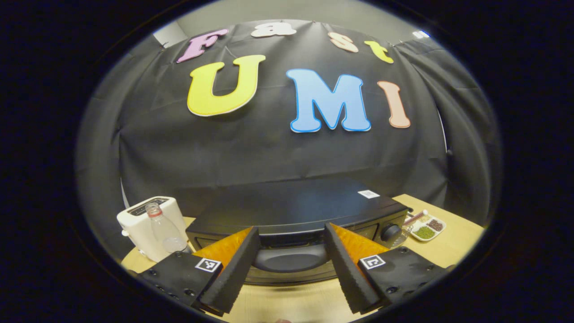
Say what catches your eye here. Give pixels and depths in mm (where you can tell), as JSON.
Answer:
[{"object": "black electric oven", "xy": [291, 206], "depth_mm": 229}, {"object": "white toaster", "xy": [139, 222]}, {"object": "clear plastic bottle", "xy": [163, 229]}, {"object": "knob", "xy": [391, 232], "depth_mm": 157}]

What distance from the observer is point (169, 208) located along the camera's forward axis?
0.30 m

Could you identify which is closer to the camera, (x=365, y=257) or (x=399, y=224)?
(x=365, y=257)

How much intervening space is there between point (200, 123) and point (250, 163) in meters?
0.26

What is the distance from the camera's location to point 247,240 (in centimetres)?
11.0

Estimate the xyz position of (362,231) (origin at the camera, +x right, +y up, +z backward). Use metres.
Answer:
(0.104, -0.104, -0.161)

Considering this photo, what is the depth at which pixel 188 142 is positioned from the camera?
0.44 meters

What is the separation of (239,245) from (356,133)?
1.900 feet

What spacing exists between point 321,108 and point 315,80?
0.470 feet

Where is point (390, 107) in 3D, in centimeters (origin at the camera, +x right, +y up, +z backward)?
(52.1, 33.0, -53.2)

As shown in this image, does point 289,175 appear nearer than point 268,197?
No

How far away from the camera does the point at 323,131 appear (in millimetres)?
510

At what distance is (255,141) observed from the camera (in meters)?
0.49

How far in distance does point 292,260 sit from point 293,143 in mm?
436

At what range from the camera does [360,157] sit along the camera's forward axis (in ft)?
1.77

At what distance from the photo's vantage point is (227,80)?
1.484ft

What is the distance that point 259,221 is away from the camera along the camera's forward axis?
0.18 meters

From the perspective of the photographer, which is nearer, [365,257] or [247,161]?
[365,257]
